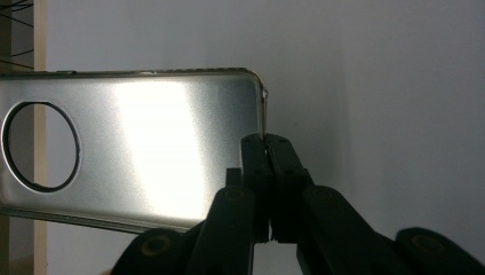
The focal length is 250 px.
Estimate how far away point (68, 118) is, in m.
0.12
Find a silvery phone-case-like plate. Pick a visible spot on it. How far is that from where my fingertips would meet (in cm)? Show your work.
Where the fingertips would meet: at (264, 154), depth ≈ 11.4 cm
Silvery phone-case-like plate: at (160, 123), depth ≈ 10.3 cm
Forward = object depth − fingertip depth = 10.3 − 11.4 = -1.1 cm
Right of the fingertips ≈ -4.4 cm
Down from the fingertips ≈ -1.4 cm
Straight-line distance = √(forward² + right² + down²) = √((-1.1)² + (-4.4)² + (-1.4)²) = 4.7 cm
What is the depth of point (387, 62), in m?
0.14
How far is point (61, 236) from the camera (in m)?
0.32
